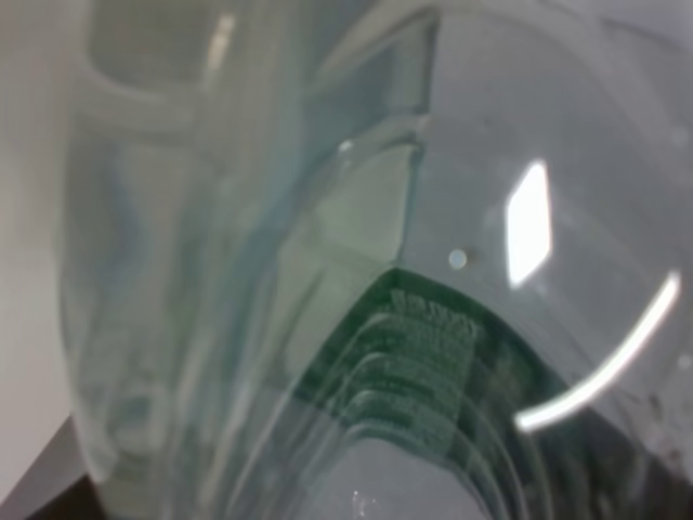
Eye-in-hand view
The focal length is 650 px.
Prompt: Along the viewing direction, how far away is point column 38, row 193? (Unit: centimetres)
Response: Around 25.7 centimetres.

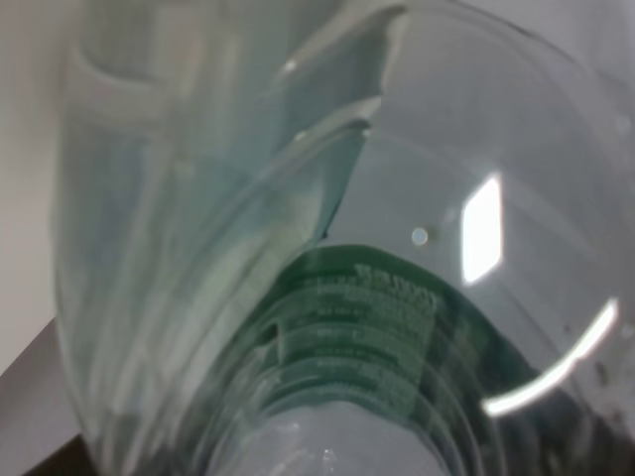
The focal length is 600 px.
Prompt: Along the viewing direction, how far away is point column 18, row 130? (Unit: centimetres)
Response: Around 24.6 centimetres.

